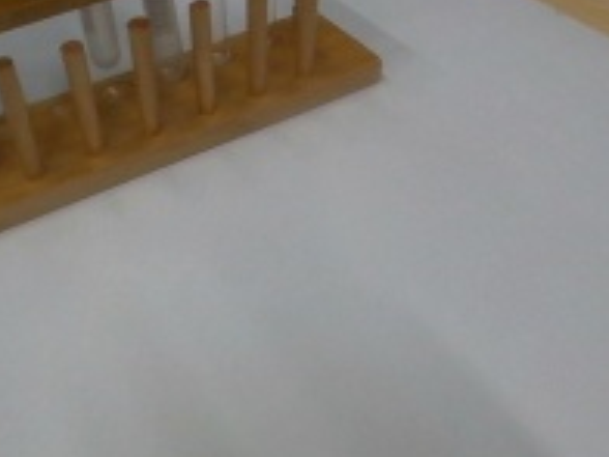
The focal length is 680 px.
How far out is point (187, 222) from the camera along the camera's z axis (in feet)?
1.003

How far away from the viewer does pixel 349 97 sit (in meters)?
0.377

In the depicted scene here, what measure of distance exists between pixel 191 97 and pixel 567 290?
0.654 feet

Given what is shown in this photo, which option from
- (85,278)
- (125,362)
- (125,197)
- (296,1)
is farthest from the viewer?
(296,1)

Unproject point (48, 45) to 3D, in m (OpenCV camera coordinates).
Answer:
(-0.160, -0.114, 0.406)

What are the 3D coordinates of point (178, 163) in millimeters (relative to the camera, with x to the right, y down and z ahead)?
(-63, -33, 334)

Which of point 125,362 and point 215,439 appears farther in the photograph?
point 125,362

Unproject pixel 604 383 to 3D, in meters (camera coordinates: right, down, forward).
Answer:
(0.107, 0.056, 0.256)

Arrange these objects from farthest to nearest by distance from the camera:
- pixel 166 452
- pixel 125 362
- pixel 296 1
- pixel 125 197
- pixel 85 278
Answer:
1. pixel 296 1
2. pixel 125 197
3. pixel 85 278
4. pixel 125 362
5. pixel 166 452

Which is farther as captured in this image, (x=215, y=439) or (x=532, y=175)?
(x=532, y=175)

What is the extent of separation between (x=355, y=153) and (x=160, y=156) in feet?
0.319

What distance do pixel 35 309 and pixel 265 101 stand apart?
0.157 m

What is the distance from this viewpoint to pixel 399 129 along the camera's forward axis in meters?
0.358

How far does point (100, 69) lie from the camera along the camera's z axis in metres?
0.375

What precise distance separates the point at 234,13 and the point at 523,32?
0.179 meters

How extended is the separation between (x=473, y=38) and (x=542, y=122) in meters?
0.085

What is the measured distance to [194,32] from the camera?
309mm

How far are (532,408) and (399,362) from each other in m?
0.048

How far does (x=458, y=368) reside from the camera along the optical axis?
25.7 cm

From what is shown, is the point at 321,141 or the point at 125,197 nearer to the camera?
the point at 125,197

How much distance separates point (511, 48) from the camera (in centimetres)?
41.4

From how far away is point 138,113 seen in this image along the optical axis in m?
0.338

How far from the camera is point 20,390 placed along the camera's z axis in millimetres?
242
